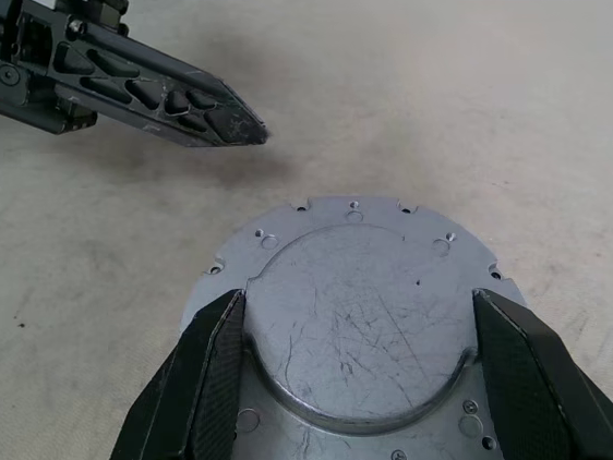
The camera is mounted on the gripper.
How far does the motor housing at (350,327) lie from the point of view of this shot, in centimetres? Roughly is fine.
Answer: 10 centimetres
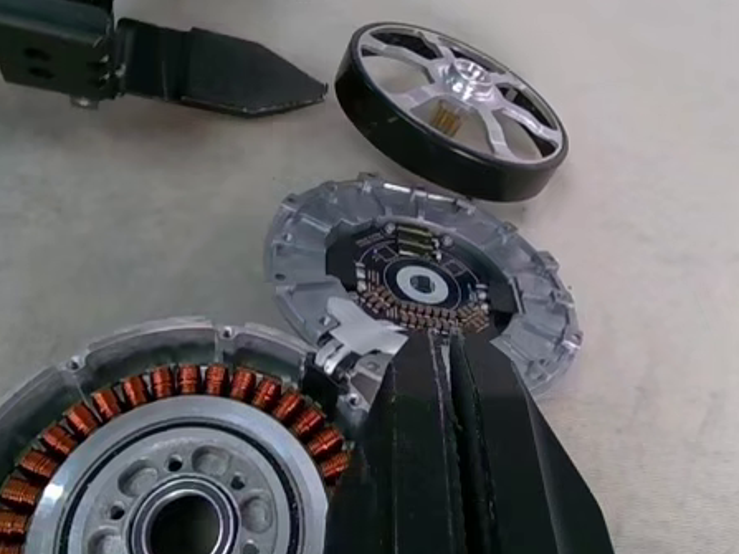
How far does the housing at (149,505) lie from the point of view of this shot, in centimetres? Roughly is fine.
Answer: 13 centimetres
